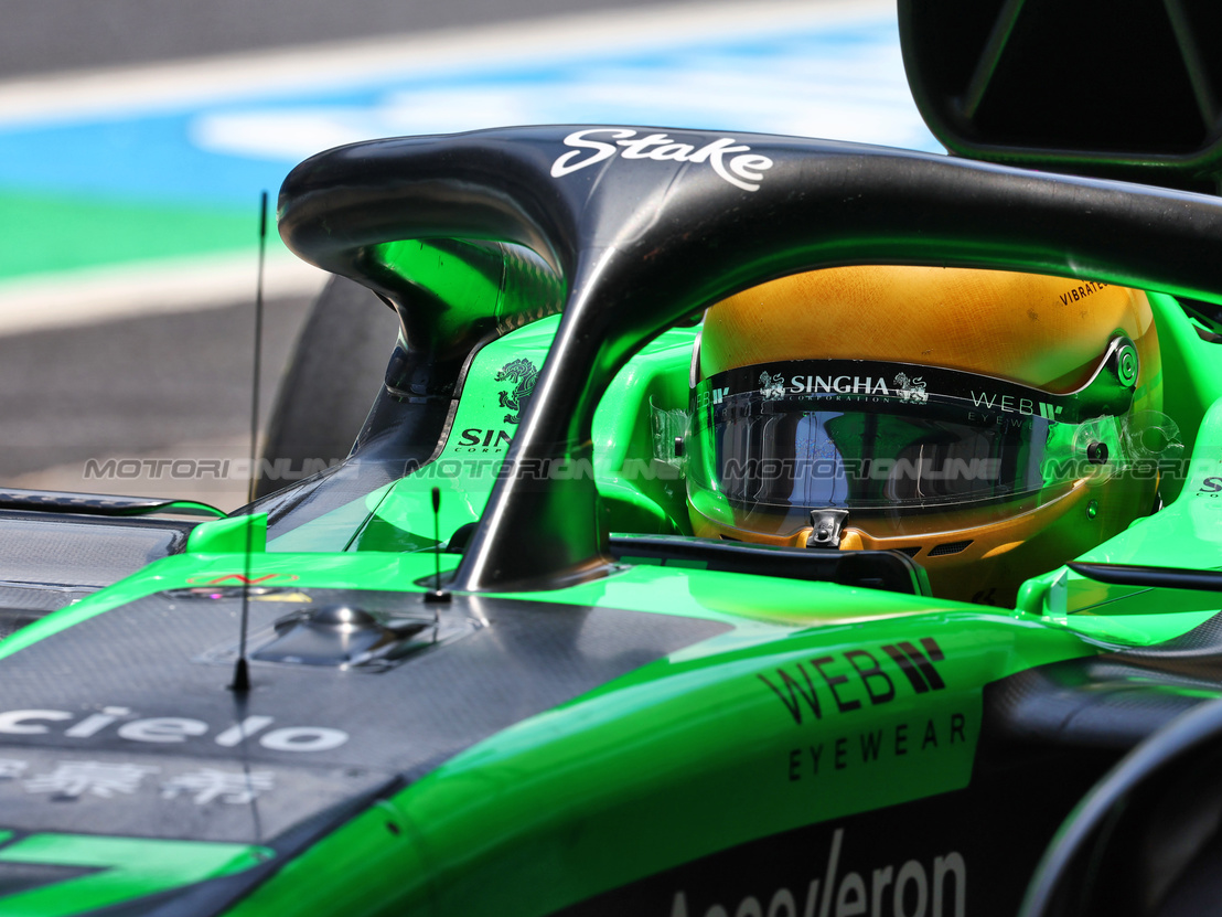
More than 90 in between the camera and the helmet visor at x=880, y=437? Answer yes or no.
No.

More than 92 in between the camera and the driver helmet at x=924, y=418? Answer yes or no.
No.

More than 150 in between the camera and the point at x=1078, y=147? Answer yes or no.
No.

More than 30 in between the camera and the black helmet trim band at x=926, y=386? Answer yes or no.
Yes.

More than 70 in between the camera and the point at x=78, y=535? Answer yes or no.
No.

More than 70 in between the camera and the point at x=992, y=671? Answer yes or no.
No.

